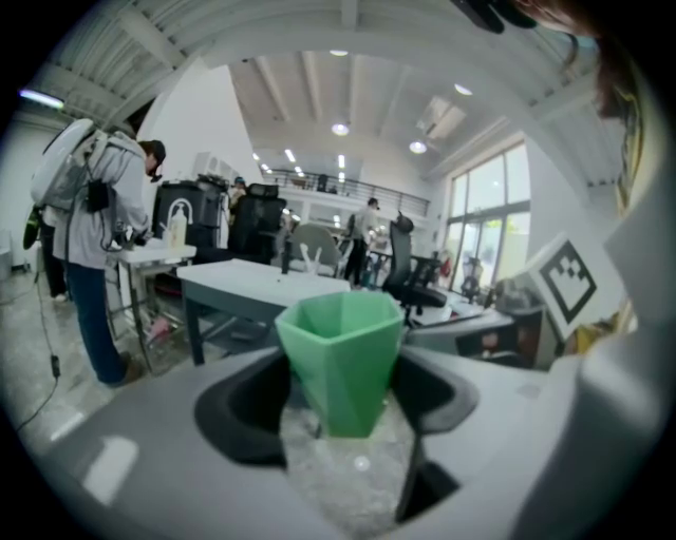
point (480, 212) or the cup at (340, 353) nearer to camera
the cup at (340, 353)
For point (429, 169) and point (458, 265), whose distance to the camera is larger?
point (429, 169)
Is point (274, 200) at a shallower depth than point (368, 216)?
yes
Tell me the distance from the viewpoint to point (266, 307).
0.49 meters
